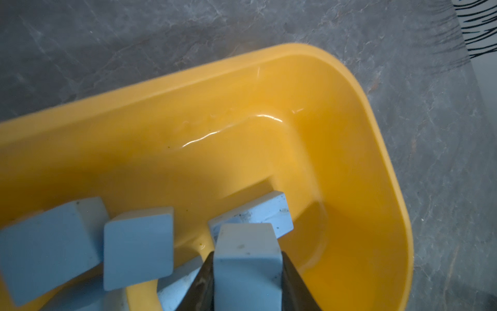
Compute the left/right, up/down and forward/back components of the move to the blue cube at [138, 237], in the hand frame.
left 2.1 inches, up 0.6 inches, back 0.1 inches

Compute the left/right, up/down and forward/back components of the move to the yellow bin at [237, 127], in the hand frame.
left 0.3 inches, up 1.8 inches, forward 2.8 inches

